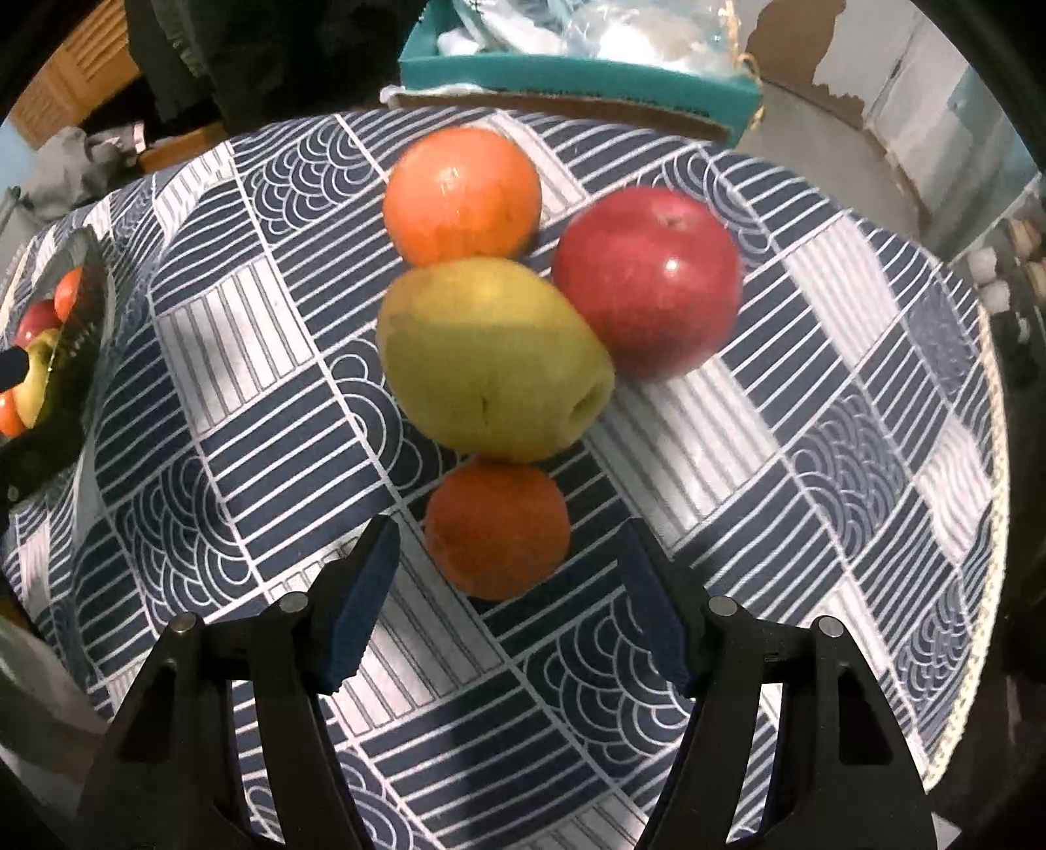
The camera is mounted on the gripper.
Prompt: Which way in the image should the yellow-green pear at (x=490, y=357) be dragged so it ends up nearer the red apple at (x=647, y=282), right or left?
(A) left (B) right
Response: (B)

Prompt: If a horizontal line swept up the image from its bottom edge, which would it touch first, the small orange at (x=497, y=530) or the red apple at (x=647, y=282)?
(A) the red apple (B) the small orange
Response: (B)

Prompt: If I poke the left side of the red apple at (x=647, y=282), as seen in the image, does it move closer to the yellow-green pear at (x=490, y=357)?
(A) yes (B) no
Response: (B)

